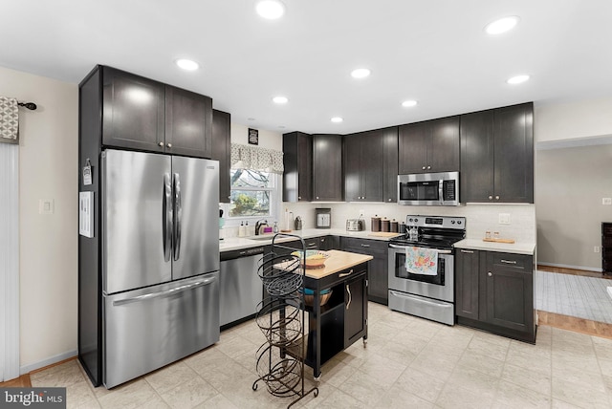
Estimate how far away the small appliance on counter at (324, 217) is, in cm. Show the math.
Edges: (323, 208), (323, 228)
True size ≈ 36.1 cm
Apparent size = 228 - 208 = 20 px
Focal length ≈ 290 px
Depth = focal length · true size / apparent size = 290 · 36.1 / 20 = 523.5 cm
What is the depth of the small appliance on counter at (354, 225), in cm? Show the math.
Edges: (345, 225), (365, 225)
True size ≈ 31.6 cm
Apparent size = 365 - 345 = 20 px
Depth = focal length · true size / apparent size = 290 · 31.6 / 20 = 458.2 cm
